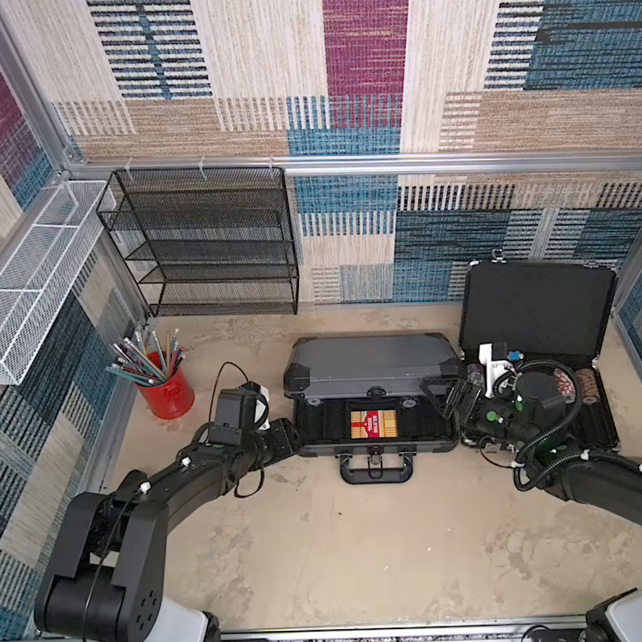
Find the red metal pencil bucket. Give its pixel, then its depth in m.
(173, 398), 0.979 m
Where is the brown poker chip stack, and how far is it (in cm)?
(588, 393), 101.3 cm
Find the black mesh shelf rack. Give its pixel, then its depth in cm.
(197, 241), 112.1 cm
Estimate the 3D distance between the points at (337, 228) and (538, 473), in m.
0.69
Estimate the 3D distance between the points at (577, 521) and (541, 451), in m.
0.29
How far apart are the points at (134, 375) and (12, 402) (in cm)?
20.4
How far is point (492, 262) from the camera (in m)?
1.00
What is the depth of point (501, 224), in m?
1.11
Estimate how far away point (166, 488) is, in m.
0.54
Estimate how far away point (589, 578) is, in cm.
83.2
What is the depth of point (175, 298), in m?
1.25
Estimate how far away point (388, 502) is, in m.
0.92
